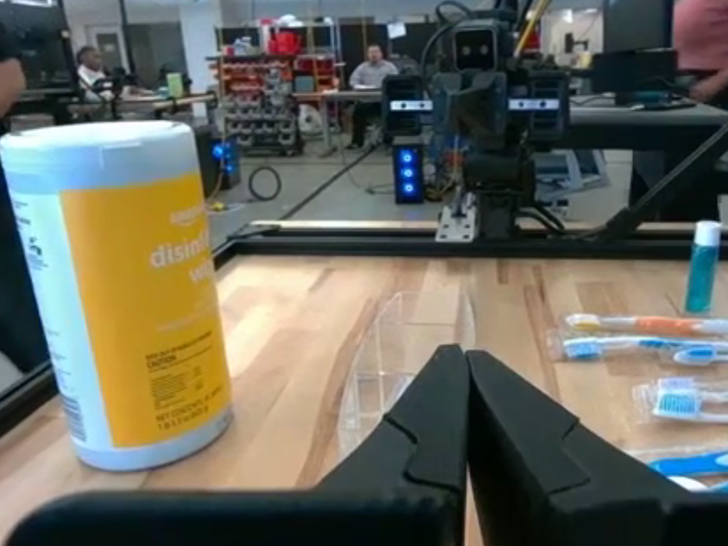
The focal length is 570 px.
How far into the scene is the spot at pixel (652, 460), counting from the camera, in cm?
It's roughly 31.3 cm from the lens.

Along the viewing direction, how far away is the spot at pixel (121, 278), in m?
Maybe 0.312 m.

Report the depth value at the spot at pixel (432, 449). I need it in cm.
The camera is 6.6 cm from the spot at pixel (432, 449).

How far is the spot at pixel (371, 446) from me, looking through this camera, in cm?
I'd estimate 6.8 cm.

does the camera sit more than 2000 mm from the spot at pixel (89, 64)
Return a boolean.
True

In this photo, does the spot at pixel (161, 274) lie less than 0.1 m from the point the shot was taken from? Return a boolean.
False

